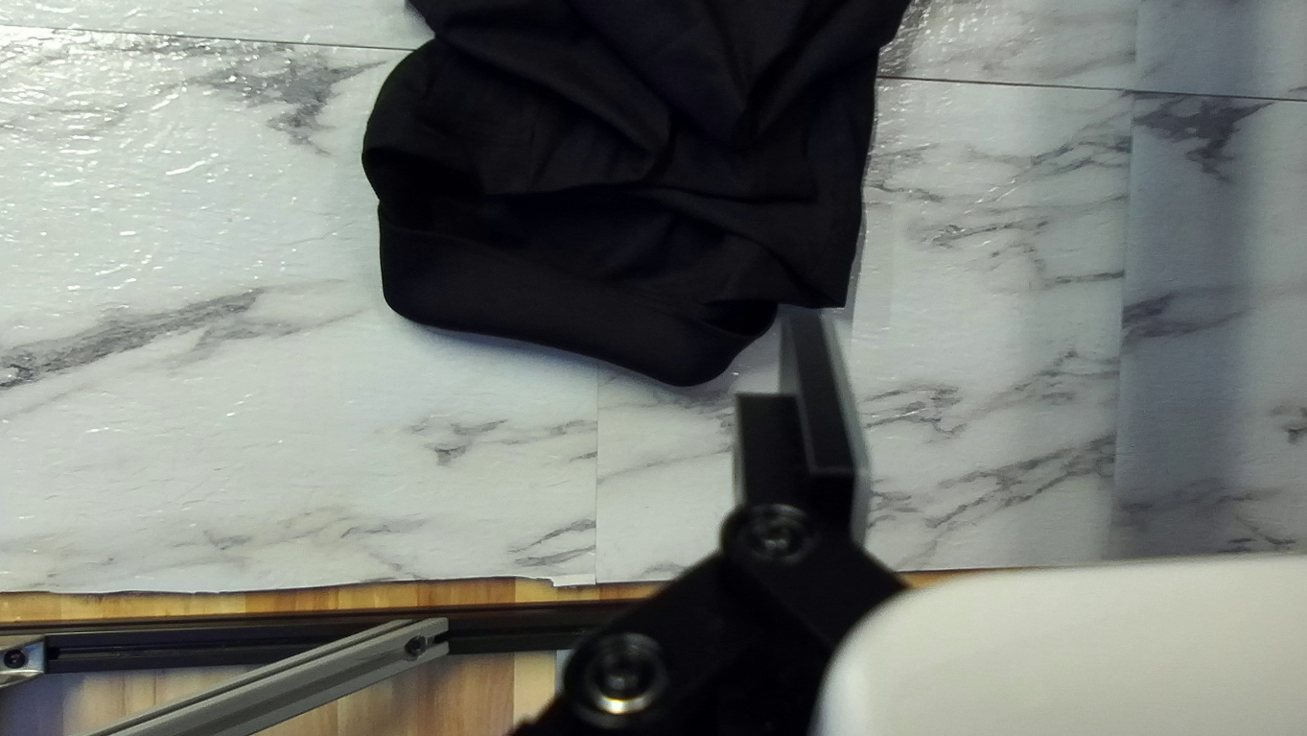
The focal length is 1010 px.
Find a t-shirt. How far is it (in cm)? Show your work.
Pixel: (659, 63)
Endpoints: (427, 42), (874, 116)
Span in the image = √((874 − 427)² + (116 − 42)²) = 453 px
Real span ≈ 23.2 cm
Distance = focal length × real span / span in the image = 1010 × 23.2 / 453 = 51.7 cm
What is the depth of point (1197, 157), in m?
0.597
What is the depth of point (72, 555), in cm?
49.0
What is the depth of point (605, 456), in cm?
53.9
